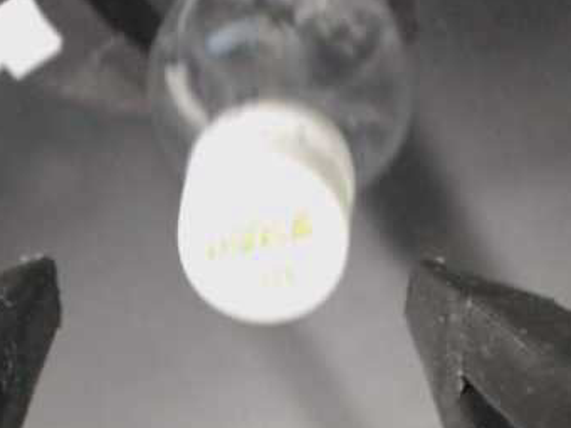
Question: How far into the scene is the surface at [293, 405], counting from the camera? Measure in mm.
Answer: about 445 millimeters

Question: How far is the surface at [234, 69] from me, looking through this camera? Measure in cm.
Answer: about 24.7 centimeters

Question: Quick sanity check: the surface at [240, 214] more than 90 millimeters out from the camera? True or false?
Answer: true

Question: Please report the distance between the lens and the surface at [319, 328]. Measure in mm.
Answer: about 430 millimeters

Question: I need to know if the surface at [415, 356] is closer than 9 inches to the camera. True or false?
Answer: false

